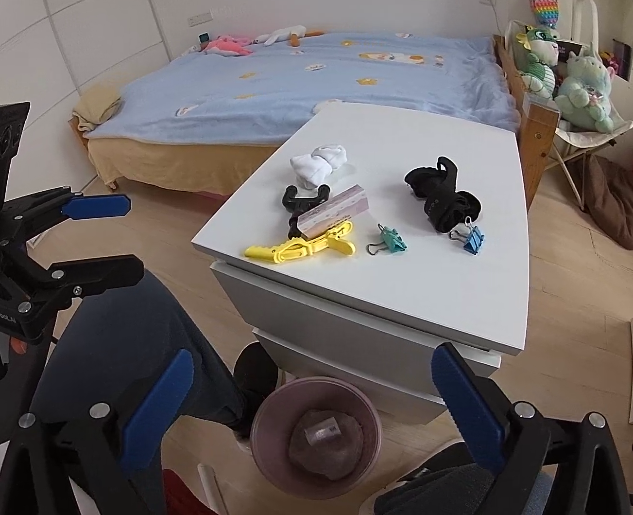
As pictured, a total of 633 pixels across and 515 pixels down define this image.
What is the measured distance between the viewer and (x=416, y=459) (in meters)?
0.511

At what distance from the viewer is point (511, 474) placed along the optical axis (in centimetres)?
4.3

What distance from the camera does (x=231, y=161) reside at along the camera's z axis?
79.0 centimetres

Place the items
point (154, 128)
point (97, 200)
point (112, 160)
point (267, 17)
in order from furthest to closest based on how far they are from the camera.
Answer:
1. point (267, 17)
2. point (112, 160)
3. point (154, 128)
4. point (97, 200)

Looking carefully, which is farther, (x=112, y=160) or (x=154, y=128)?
(x=112, y=160)

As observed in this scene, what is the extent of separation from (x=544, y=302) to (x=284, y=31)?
1838 millimetres

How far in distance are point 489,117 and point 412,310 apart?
0.484 m

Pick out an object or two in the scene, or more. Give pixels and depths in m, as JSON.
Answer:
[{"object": "pink wastebasket", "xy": [271, 417], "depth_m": 0.469}, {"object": "bed", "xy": [310, 81], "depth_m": 0.849}, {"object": "white crumpled tissue", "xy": [317, 167], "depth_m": 0.329}]

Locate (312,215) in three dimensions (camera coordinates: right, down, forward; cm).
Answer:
(-0.4, -3.9, 27.9)

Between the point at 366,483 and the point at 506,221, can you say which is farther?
the point at 366,483

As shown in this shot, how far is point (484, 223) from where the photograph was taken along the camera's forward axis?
0.898 feet

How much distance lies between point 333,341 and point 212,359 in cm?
15.8

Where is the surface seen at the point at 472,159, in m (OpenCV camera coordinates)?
(0.210, -0.132, 0.347)

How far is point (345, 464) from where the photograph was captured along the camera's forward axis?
50.5 cm

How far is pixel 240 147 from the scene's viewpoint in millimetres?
727

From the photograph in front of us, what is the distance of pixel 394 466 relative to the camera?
1.674 feet

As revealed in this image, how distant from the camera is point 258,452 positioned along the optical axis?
1.304 ft

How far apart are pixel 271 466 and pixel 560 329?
32.03 inches
